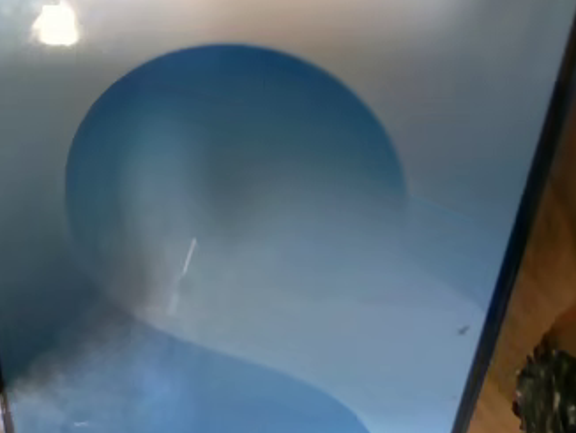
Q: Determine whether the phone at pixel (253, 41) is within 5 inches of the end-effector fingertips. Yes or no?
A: Yes
